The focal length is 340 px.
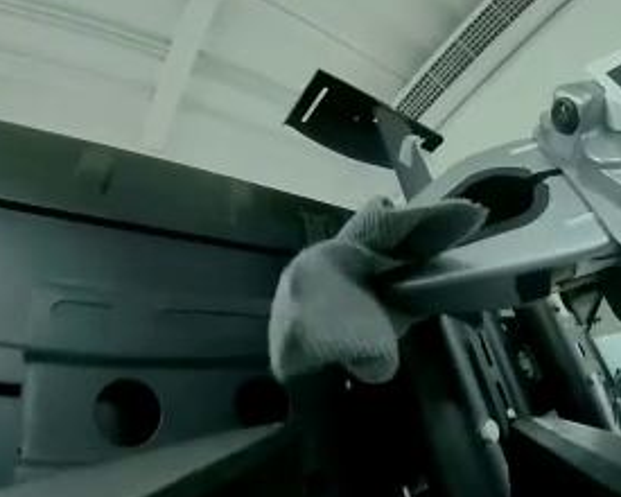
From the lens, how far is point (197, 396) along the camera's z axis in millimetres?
173

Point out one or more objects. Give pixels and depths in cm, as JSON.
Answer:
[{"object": "cloth", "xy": [342, 299], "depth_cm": 12.7}]

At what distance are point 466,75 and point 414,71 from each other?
1.132 feet

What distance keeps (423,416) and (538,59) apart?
167.7cm

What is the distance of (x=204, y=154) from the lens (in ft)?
6.130

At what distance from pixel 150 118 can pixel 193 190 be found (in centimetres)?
135.5

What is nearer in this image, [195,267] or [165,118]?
[195,267]

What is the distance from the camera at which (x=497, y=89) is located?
1330mm

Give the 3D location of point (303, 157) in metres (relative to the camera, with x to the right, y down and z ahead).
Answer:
(-0.049, -0.529, 1.986)

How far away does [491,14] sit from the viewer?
1087 mm

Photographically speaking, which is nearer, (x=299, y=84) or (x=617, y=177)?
(x=617, y=177)

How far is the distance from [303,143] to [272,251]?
5.422 ft

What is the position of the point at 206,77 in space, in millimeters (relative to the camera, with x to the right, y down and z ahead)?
(-496, -764, 1512)

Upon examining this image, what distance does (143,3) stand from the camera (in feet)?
3.885

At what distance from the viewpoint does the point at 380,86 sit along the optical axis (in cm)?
164.1

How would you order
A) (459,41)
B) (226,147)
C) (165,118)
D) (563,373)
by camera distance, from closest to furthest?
(563,373) < (459,41) < (165,118) < (226,147)

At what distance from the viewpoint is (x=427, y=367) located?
0.188m

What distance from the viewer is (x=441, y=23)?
134.6cm
